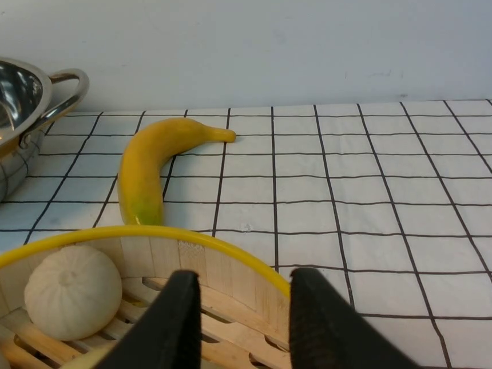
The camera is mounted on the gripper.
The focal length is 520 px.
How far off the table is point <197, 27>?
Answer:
3.6 inches
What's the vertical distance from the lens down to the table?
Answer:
9.9 inches
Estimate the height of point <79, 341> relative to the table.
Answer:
1.0 inches
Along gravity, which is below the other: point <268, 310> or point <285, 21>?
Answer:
point <268, 310>
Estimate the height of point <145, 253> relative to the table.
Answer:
1.8 inches
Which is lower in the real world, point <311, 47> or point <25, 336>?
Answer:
point <25, 336>
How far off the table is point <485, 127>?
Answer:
0.0 inches
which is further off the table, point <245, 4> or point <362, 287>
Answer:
point <245, 4>
